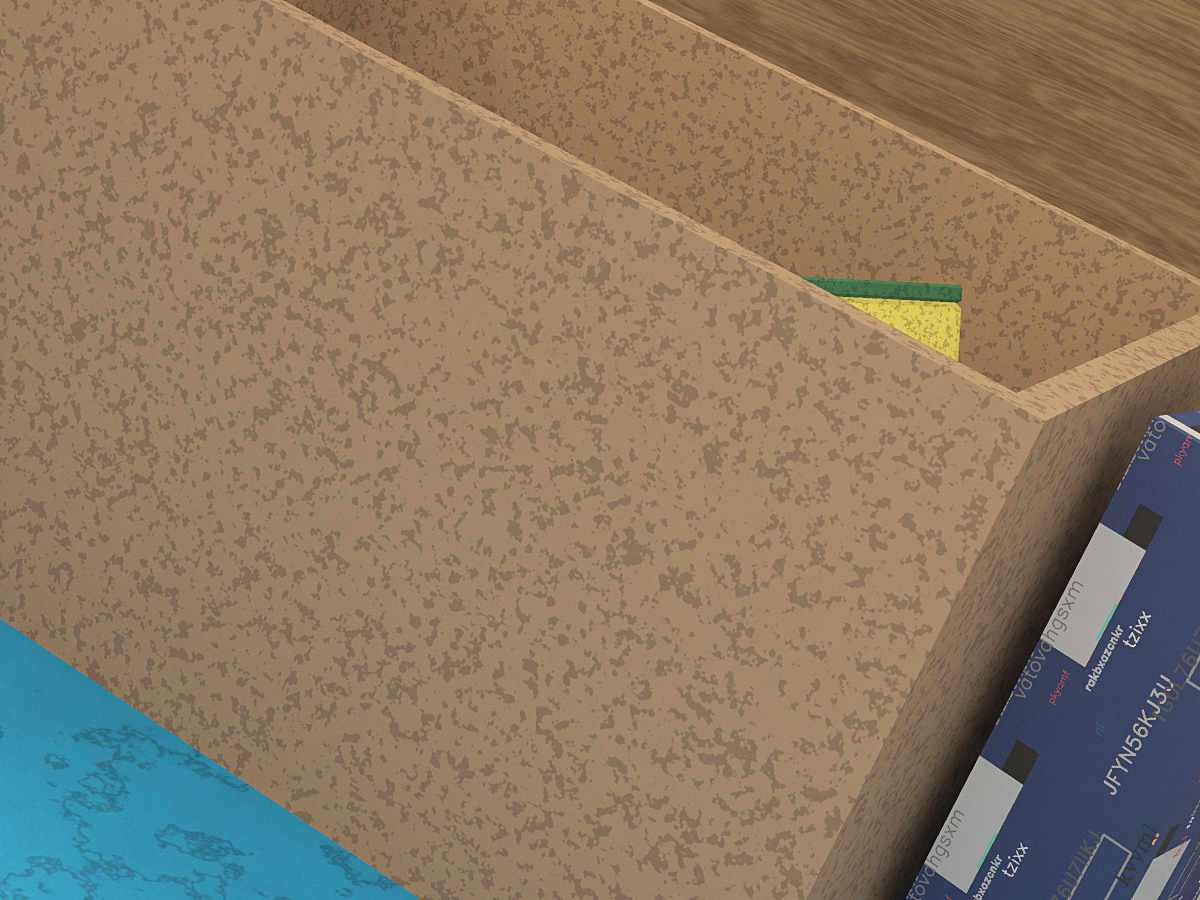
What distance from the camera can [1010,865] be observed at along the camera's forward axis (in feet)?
2.490

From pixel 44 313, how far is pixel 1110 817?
35.9 centimetres

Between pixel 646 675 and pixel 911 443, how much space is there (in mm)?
105

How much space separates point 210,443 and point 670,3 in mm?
3567

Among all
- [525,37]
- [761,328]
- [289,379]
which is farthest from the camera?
[525,37]

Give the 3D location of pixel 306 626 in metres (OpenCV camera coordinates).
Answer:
(-0.088, 0.053, 0.750)

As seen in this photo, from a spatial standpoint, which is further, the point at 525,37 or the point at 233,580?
the point at 525,37

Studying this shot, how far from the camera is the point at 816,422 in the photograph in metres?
0.670

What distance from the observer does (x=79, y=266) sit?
2.516 feet

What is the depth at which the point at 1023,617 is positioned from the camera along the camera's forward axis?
0.775 m

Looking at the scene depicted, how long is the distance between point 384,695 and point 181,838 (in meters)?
0.072

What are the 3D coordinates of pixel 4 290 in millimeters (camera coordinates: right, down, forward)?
(-186, -50, 780)

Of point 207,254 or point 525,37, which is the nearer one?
point 207,254

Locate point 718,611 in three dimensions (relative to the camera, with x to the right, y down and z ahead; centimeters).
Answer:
(3.3, 4.5, 69.0)

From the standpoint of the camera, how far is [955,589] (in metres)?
0.660

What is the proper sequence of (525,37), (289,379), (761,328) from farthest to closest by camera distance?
(525,37) → (289,379) → (761,328)

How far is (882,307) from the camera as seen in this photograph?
835 millimetres

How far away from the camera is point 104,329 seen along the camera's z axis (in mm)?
766

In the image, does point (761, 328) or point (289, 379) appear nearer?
point (761, 328)

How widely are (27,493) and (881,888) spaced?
0.300 m

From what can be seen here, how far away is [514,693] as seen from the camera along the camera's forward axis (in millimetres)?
722

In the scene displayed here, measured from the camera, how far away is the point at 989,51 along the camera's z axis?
163.27 inches

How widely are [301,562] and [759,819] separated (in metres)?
0.160
